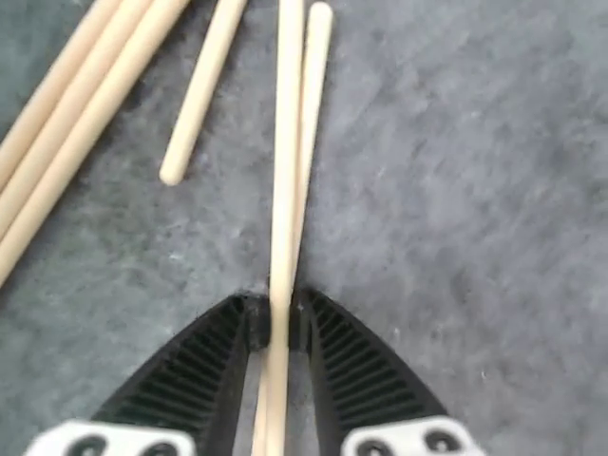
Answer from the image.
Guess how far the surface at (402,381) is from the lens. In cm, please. Around 9.0 centimetres.
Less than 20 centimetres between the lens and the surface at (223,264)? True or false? true
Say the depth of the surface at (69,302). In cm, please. 11.9 centimetres, roughly.
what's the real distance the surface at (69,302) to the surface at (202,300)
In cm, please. 3.6 centimetres or so.
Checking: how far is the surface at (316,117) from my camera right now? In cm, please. I'd say 10.8 centimetres.
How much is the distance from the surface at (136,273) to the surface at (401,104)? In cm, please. About 8.4 centimetres.
